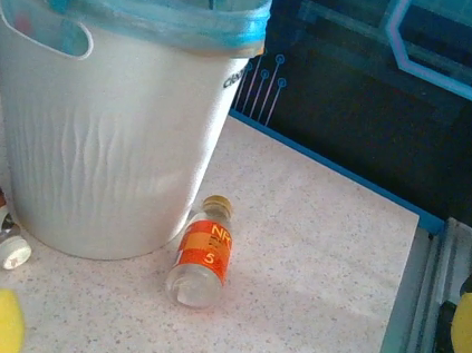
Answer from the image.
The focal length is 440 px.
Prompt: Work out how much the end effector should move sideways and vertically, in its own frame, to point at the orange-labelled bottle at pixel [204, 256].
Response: 32 millimeters left; 221 millimeters down

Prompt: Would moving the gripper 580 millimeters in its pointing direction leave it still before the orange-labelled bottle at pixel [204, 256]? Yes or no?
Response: no

